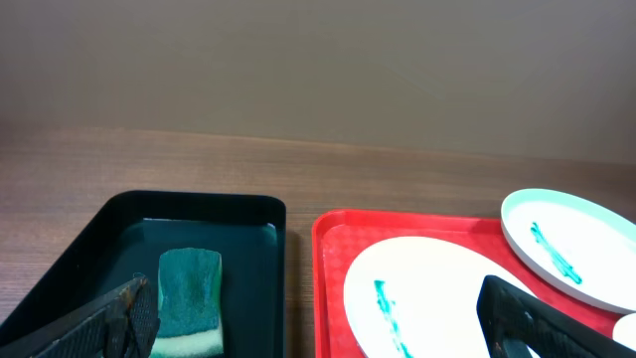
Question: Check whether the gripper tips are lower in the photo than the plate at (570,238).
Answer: Yep.

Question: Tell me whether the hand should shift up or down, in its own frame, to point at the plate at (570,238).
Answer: Down.

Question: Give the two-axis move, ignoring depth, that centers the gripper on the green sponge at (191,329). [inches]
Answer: 3.6 in left; 4.9 in down.

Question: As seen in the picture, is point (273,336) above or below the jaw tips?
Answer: Below.

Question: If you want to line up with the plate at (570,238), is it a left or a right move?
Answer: Right.

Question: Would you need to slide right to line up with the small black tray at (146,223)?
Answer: Nope.

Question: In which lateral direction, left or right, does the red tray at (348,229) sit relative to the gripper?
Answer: Right.

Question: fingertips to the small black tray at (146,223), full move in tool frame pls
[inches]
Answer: 7.6 in left; 5.1 in down; 9.0 in forward.

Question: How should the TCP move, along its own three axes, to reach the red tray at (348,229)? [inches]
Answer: 1.4 in right; 6.0 in down; 10.0 in forward.

